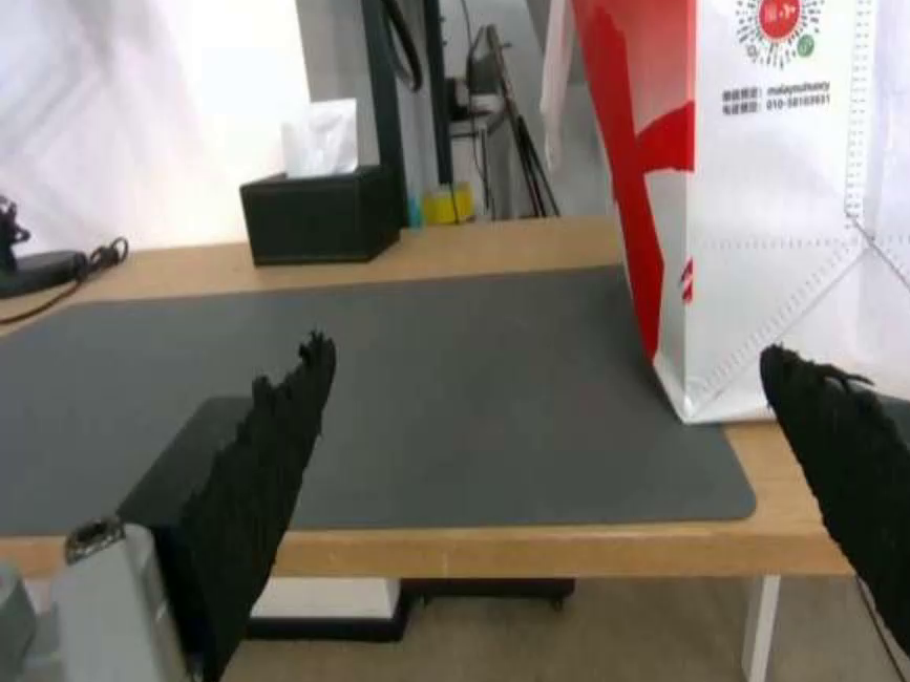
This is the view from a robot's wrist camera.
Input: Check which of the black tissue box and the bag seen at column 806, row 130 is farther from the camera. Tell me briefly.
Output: The black tissue box is farther.
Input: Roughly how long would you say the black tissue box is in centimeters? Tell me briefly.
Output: Roughly 24.0 cm at its longest.
